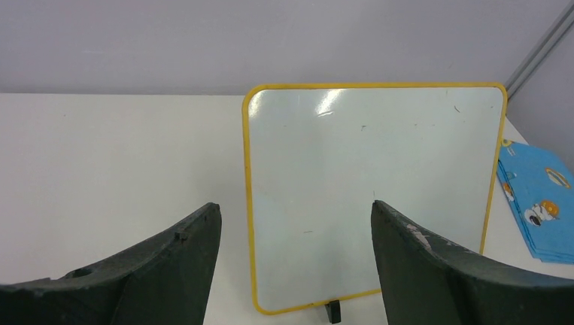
Which sits further from the lens, the spot at pixel x=483, y=129 or the spot at pixel x=148, y=74? -> the spot at pixel x=148, y=74
Check whether the distance from the camera to the spot at pixel x=359, y=96 exceeds 700 mm. True or false? -> false
Which has the larger distance to the camera, the spot at pixel x=425, y=7 or the spot at pixel x=464, y=271? -> the spot at pixel x=425, y=7
Length of the straight line joining the spot at pixel x=148, y=74 and the spot at pixel x=402, y=263? [mm] -> 660 mm
Relative to the spot at pixel x=402, y=263, how far back does the spot at pixel x=474, y=244 sit? [mm] -> 365 mm
What distance is there between the spot at pixel x=474, y=244 and the spot at pixel x=359, y=96? [mm] -> 294 mm
